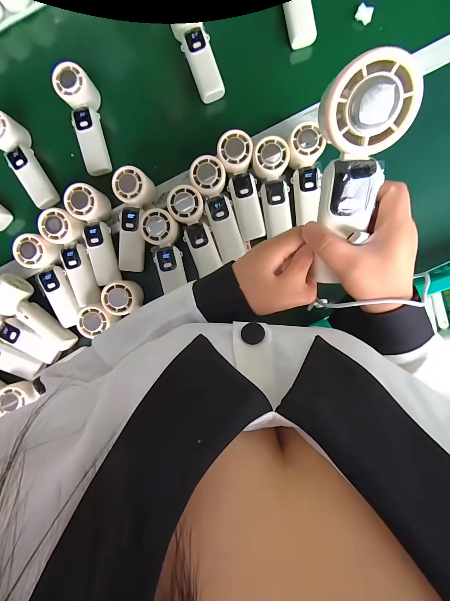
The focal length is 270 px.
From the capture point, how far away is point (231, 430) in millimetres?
146

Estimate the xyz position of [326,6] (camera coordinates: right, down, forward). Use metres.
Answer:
(0.166, -0.478, 0.438)

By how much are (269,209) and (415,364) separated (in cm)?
30.2

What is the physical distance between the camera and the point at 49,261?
457 millimetres

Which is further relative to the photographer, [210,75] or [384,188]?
[210,75]

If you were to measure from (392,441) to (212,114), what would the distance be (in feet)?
1.84

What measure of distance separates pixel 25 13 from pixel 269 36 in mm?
466

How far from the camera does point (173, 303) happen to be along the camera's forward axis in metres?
0.27

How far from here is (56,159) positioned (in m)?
0.53

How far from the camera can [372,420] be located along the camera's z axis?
15.4 cm

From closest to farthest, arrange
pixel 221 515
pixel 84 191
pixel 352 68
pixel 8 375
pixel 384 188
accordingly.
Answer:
pixel 221 515 → pixel 352 68 → pixel 384 188 → pixel 84 191 → pixel 8 375

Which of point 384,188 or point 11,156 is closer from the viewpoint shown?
point 384,188

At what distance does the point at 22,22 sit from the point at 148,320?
69.9 cm

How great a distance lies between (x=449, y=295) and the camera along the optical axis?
2.397 feet

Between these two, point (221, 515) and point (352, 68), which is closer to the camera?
point (221, 515)

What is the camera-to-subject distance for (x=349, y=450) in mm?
142

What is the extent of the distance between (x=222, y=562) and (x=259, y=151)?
1.509 feet

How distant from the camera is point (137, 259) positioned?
0.47m

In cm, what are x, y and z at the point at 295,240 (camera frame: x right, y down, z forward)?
(6.7, -5.7, 25.5)

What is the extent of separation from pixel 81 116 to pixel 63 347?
0.40 m

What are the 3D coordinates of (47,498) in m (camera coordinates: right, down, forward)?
(-0.087, 0.098, 0.133)

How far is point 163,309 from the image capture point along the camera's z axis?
273 millimetres

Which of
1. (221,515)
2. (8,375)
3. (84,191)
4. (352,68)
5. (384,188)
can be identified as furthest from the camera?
(8,375)
